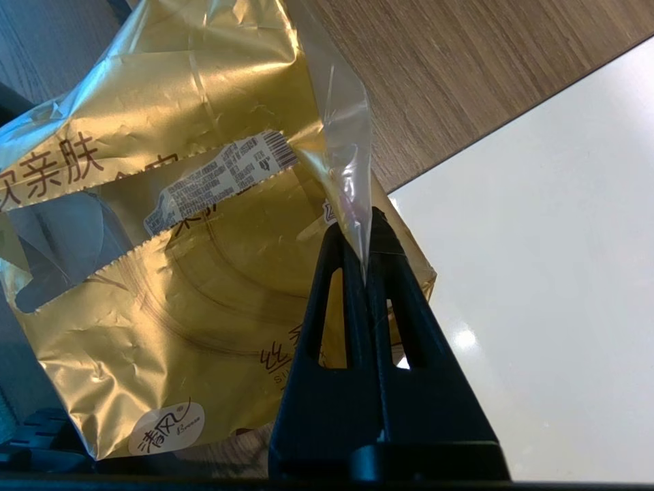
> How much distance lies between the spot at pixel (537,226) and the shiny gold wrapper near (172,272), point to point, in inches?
Approximately 8.3in.
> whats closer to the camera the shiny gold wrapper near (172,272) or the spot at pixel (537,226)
Looks like the shiny gold wrapper near (172,272).
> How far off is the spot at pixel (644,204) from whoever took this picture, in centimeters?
Maybe 25.9cm.
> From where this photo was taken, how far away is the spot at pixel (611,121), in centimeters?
Roughly 26.2cm from the viewpoint.
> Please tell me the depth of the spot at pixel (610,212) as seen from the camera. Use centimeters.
Roughly 25.8cm.
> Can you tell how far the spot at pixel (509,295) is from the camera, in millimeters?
Depth: 253mm.
